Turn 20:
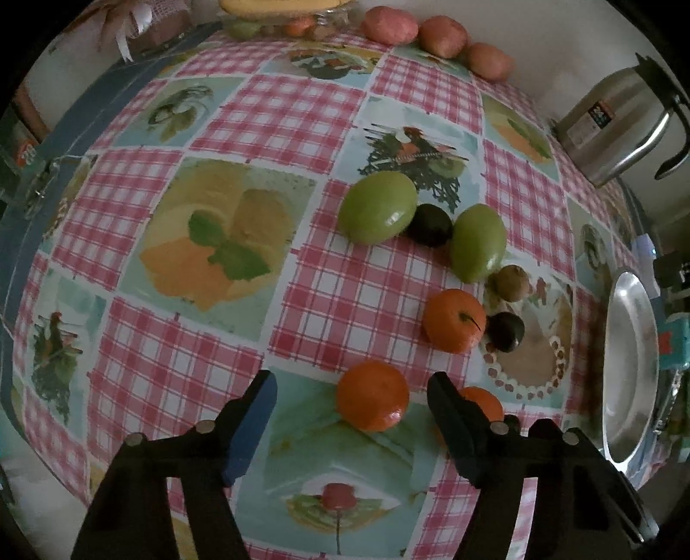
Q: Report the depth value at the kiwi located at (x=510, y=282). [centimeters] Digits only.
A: 15.7
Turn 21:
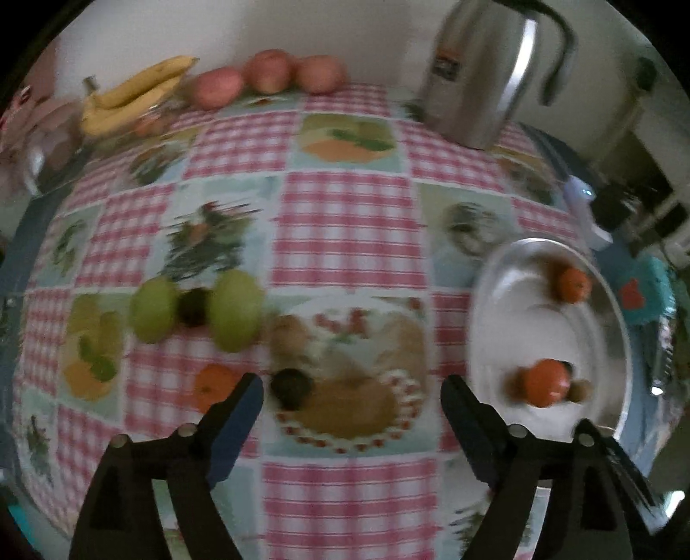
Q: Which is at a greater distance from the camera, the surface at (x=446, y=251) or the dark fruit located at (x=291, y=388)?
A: surface at (x=446, y=251)
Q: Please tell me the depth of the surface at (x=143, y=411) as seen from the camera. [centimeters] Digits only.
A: 14.8
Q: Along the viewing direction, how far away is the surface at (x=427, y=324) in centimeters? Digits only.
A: 19.3
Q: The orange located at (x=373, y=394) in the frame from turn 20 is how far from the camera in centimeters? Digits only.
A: 11.9
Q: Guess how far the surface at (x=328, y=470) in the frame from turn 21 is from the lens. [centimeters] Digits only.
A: 15.2
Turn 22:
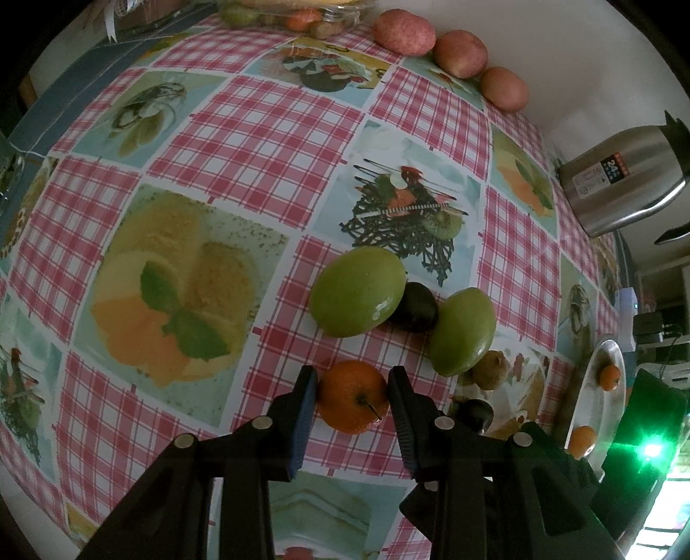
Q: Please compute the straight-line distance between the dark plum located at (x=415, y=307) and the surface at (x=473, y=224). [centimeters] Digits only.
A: 10.3
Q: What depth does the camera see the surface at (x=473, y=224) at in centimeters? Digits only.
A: 18.9
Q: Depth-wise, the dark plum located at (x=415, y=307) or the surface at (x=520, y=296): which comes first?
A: dark plum located at (x=415, y=307)
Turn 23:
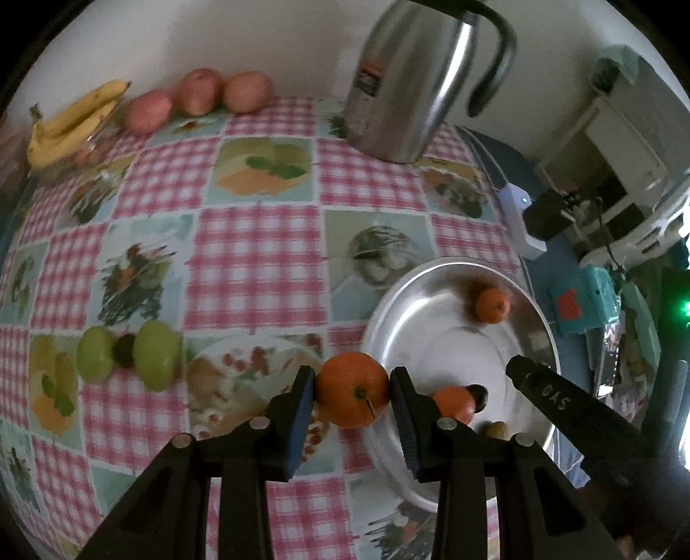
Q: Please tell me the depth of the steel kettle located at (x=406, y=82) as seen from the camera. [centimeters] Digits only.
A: 20.3
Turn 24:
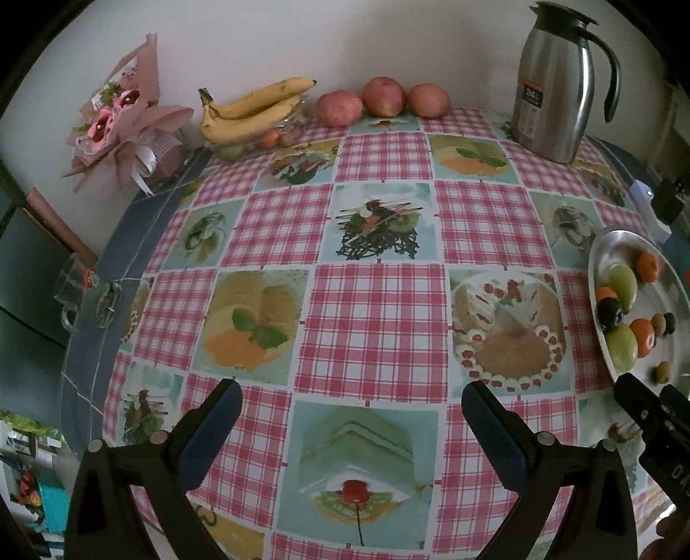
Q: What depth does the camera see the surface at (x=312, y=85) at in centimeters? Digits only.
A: 34.0
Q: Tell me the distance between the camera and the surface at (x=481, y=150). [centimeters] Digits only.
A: 30.2
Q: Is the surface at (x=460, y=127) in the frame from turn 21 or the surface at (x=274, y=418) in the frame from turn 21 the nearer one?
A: surface at (x=274, y=418) in the frame from turn 21
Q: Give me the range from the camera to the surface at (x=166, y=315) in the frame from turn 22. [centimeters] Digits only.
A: 12.1
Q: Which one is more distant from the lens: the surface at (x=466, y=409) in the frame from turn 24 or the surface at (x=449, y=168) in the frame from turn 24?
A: surface at (x=449, y=168) in the frame from turn 24
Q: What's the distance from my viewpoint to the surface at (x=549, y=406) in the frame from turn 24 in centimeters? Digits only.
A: 16.2
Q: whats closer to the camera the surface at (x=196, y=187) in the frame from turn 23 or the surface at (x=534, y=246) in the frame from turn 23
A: surface at (x=196, y=187) in the frame from turn 23
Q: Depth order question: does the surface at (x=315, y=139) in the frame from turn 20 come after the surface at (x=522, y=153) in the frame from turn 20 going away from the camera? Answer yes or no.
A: No
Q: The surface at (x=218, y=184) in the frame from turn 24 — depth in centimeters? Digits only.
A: 37.4
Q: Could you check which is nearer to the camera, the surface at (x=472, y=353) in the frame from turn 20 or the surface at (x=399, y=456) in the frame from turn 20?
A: surface at (x=399, y=456) in the frame from turn 20
